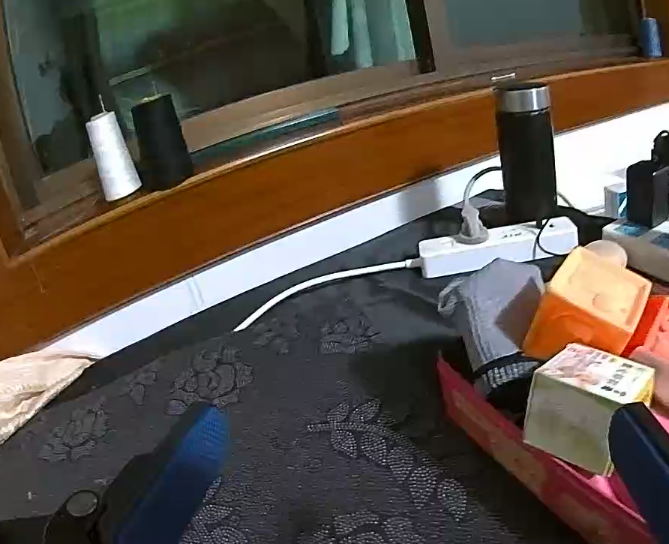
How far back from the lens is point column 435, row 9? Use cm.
68.5cm
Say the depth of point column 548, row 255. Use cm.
47.9cm
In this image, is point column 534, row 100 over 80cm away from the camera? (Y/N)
N
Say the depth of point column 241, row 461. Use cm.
33.6cm
